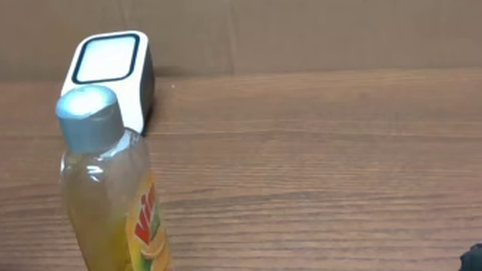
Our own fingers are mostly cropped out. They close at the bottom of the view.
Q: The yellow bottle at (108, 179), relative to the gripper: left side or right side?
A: Left
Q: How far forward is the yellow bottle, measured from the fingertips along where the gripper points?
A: 126 millimetres
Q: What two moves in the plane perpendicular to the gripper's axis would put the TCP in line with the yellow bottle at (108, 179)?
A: 65 millimetres left; 68 millimetres down
